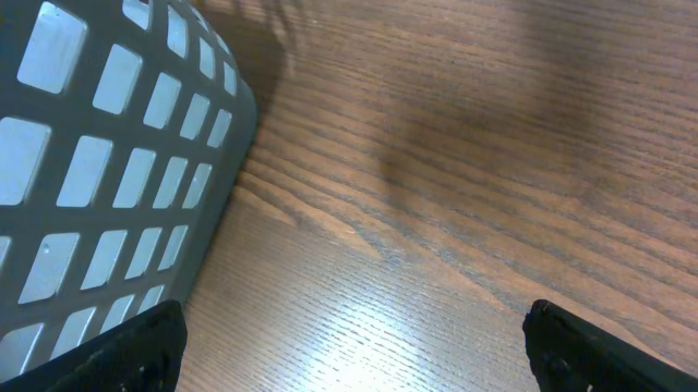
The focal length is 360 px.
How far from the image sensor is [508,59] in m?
0.206

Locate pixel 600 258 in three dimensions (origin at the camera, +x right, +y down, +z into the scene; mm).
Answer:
(133, 33, 186)

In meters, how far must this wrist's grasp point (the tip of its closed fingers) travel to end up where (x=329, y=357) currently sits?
0.137

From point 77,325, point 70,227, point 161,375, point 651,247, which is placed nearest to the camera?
point 161,375

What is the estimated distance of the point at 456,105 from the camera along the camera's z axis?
0.690 feet

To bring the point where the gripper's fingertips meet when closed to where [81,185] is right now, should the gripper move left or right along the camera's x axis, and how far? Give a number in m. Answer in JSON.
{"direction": "left", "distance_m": 0.090}

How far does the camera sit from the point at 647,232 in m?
0.182

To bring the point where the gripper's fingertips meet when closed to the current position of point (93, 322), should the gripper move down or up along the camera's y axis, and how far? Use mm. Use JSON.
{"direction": "down", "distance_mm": 21}

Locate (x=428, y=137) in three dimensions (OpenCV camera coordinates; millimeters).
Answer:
(46, -36, 213)

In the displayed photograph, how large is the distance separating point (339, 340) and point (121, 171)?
0.492 ft

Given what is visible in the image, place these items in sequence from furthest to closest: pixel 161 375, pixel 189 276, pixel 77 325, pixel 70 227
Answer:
pixel 189 276 → pixel 77 325 → pixel 70 227 → pixel 161 375

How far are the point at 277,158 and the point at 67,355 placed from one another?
0.578ft

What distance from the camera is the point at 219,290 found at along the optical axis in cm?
23.7

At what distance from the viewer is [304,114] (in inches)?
9.16

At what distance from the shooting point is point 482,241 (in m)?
0.201

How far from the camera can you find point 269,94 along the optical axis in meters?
0.240

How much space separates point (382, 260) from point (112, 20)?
0.168 meters

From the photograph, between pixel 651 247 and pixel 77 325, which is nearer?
pixel 77 325

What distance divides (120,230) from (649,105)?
10.42 inches

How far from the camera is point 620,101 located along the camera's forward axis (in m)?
0.190

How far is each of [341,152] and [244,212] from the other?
77 millimetres

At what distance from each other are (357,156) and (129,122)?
127mm

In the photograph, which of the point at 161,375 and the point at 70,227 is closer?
the point at 161,375

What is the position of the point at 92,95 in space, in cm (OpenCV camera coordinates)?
(-8.1, -3.2, 11.0)

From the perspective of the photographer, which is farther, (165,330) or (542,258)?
(542,258)

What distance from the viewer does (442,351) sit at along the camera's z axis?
201 millimetres

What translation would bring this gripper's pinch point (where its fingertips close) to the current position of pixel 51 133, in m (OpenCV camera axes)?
(-0.086, -0.052, 0.007)
